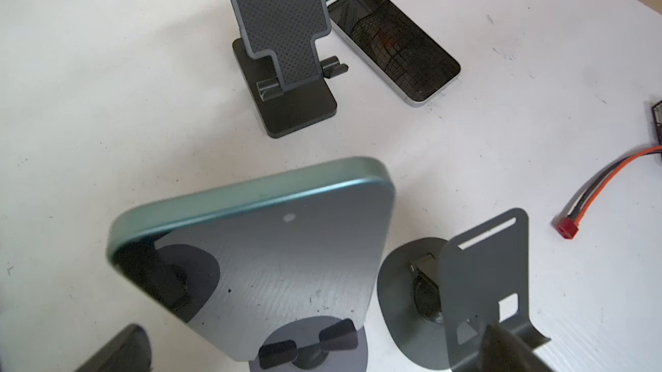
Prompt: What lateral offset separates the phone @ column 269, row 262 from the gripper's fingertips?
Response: That's 1.4 centimetres to the left.

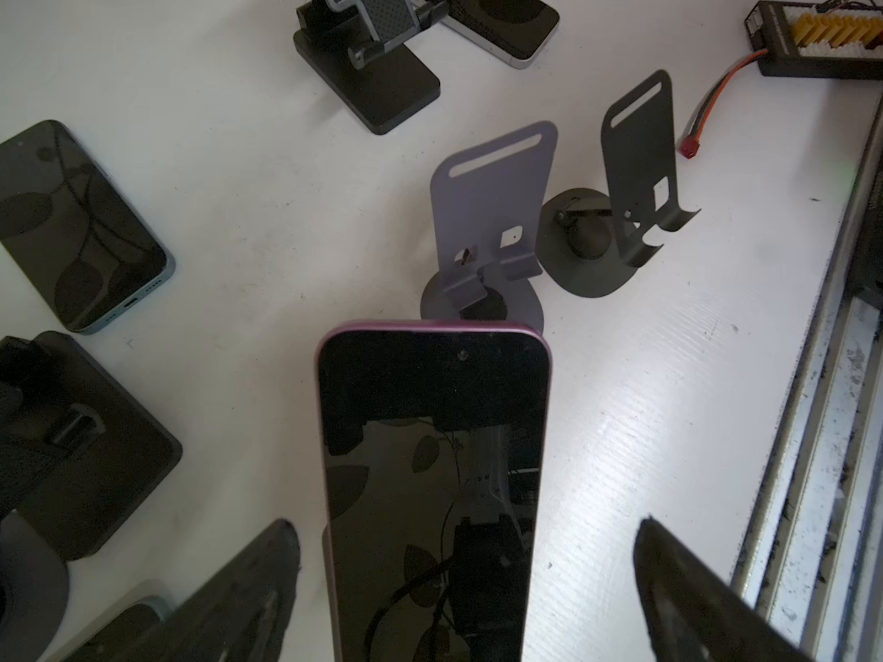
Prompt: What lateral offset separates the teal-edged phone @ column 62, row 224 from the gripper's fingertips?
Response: That's 27.0 centimetres to the left.

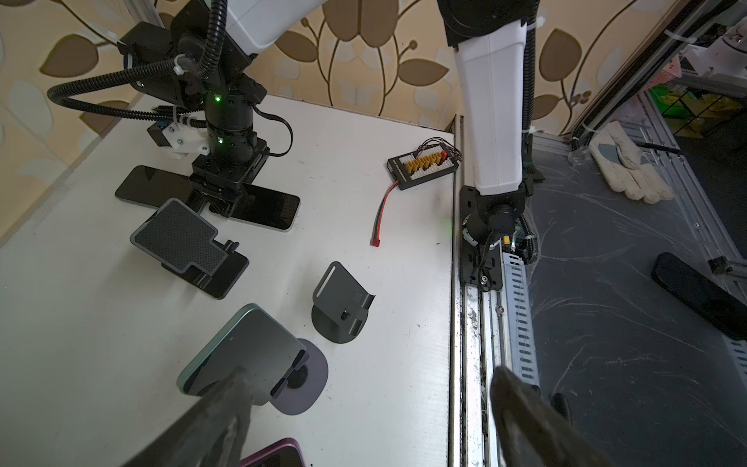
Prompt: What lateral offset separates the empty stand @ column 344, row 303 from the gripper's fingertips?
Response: That's 3.7 centimetres to the left.

